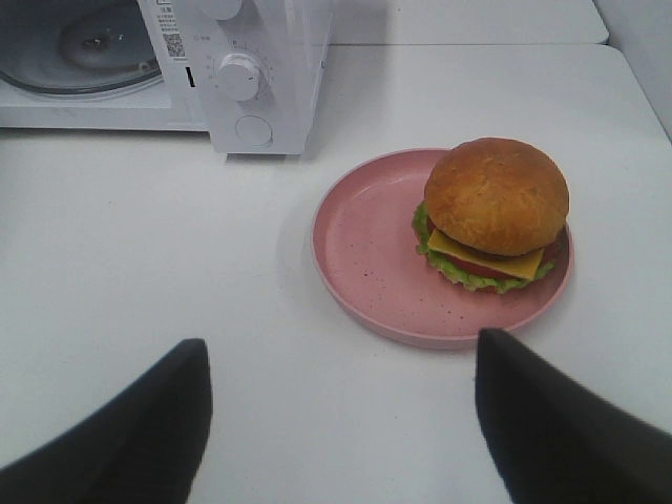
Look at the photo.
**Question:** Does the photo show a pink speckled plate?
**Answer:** yes

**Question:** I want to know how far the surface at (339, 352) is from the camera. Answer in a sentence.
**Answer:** Its depth is about 40.2 cm.

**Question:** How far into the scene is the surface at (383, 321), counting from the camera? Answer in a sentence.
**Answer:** That's 41.1 cm.

